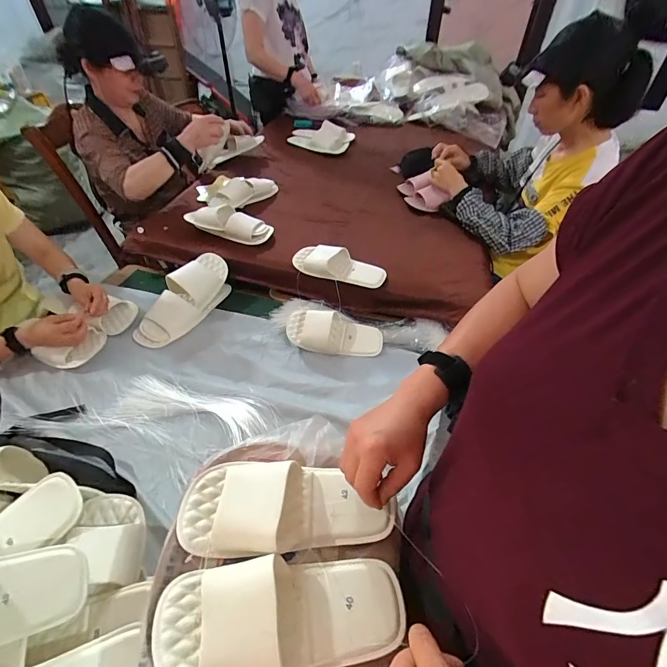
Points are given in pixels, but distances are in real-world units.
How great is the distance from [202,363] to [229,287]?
0.25 metres

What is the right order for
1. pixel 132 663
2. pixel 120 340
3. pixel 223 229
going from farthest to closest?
pixel 223 229
pixel 120 340
pixel 132 663

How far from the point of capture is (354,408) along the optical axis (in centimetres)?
77.3

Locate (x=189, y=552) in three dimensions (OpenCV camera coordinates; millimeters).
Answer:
(-153, 232, 387)

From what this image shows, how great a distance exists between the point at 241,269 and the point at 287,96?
1.26 metres

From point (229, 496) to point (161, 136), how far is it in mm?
1492

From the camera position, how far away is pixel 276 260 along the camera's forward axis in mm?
993

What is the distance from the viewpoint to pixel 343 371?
836 millimetres

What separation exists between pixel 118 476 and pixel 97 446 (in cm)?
8.9

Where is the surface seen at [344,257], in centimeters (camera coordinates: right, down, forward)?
(2.7, -19.5, 93.2)

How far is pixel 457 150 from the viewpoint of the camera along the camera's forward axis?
120.1cm

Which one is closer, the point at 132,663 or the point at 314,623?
the point at 314,623

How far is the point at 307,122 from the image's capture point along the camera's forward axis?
5.602 ft

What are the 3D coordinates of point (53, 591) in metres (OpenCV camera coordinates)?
(-0.310, 0.286, 0.405)

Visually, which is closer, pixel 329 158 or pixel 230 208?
pixel 230 208

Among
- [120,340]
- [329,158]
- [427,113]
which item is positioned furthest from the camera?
[427,113]

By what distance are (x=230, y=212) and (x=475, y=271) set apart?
28.06 inches

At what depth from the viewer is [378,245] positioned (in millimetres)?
1003

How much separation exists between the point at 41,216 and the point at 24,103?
606mm

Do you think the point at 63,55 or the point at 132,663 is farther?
the point at 63,55

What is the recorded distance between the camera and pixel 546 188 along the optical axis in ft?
3.51

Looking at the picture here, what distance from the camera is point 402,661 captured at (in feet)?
0.94

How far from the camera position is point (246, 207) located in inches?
45.12
